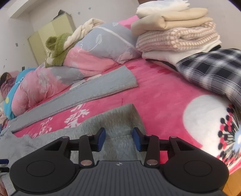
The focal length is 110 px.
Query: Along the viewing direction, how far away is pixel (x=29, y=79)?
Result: 22.1 in
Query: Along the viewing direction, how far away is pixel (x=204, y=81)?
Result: 6.4 in
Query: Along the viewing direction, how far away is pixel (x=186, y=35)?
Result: 8.1 in
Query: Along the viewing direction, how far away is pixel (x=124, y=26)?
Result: 20.0 in
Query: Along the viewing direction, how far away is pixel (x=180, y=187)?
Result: 1.4 in
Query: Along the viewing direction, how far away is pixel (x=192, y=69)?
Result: 8.0 in
